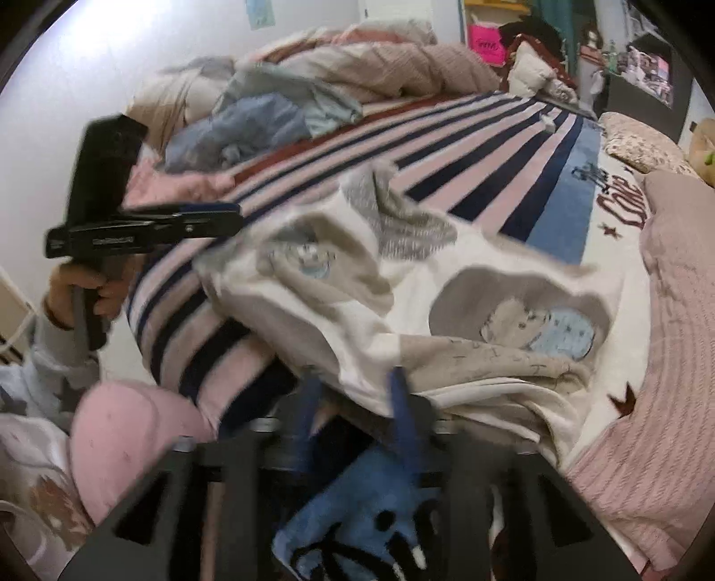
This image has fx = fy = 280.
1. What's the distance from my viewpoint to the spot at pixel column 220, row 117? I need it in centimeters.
41.3 cm.
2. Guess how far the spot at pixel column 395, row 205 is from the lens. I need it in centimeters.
20.4 cm.
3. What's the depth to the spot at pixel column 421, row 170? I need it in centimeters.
35.0 cm.
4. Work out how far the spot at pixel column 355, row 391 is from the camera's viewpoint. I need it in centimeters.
13.5 cm.
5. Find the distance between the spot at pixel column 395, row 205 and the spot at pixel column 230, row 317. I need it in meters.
0.168 m.
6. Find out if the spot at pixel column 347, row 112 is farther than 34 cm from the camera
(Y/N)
Y.
